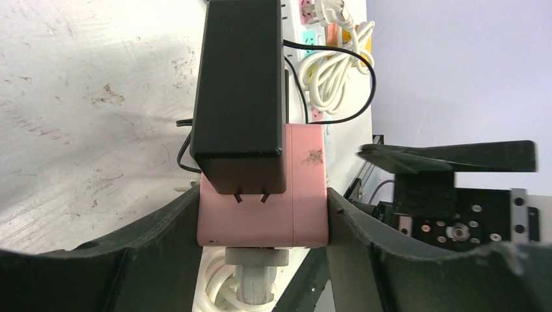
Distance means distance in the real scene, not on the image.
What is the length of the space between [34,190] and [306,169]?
0.520 feet

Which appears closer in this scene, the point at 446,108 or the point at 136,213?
the point at 136,213

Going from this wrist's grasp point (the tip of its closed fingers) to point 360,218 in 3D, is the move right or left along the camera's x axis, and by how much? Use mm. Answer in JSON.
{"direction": "right", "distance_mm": 35}

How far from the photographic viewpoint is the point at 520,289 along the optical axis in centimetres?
3.2

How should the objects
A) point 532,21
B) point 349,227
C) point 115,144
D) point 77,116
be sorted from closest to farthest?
point 349,227 < point 77,116 < point 115,144 < point 532,21

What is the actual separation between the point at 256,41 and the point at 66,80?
0.139 m

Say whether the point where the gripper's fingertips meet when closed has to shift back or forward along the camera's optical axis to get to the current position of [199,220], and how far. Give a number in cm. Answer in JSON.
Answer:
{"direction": "back", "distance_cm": 2.3}

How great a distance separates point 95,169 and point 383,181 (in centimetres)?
83.5

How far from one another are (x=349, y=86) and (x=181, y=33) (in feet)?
1.312

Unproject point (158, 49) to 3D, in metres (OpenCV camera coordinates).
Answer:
(-0.090, -0.085, 0.216)

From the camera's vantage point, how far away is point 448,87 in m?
0.653

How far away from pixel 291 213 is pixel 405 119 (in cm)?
72.1

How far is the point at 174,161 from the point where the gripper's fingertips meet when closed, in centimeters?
12.2

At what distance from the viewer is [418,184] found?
0.237 metres

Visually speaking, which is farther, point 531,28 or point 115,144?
point 531,28

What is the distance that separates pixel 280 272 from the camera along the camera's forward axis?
414 mm

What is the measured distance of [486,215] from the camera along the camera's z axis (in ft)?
0.712

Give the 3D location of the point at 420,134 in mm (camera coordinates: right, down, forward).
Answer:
(388, -66, 746)

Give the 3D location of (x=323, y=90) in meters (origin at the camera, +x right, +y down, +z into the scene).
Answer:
(0.063, -0.088, 0.360)

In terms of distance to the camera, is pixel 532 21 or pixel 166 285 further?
pixel 532 21

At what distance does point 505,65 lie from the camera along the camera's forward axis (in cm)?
57.7

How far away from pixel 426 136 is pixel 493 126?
142 mm

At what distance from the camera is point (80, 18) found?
0.171 meters

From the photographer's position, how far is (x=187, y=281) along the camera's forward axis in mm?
113

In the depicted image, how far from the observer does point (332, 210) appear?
11.8 cm

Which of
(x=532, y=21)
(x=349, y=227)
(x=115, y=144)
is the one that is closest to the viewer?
(x=349, y=227)

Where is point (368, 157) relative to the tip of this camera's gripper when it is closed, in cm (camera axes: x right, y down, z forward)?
(7.6, -1.8, 6.3)
